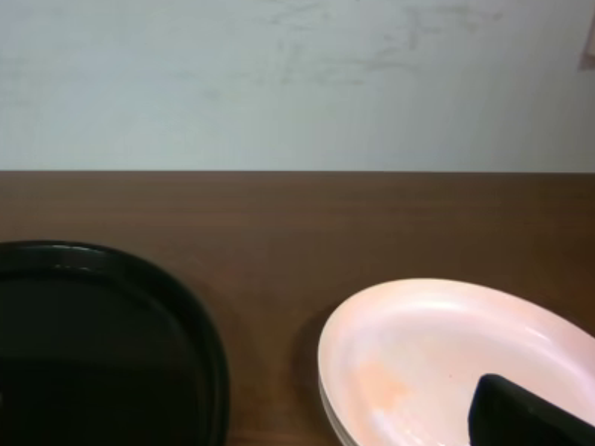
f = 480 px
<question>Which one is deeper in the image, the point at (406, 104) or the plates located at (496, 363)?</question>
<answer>The point at (406, 104) is farther.</answer>
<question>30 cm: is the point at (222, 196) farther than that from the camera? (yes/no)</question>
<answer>yes</answer>
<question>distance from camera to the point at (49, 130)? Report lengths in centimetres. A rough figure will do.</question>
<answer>It's roughly 61 cm from the lens.</answer>
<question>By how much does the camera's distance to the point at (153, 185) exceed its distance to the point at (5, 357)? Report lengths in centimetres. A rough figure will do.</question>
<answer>Something like 27 cm.</answer>
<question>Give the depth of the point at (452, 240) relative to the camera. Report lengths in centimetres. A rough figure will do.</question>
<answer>The point at (452, 240) sits about 50 cm away.</answer>
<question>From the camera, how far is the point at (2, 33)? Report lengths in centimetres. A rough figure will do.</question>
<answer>55 cm from the camera.</answer>
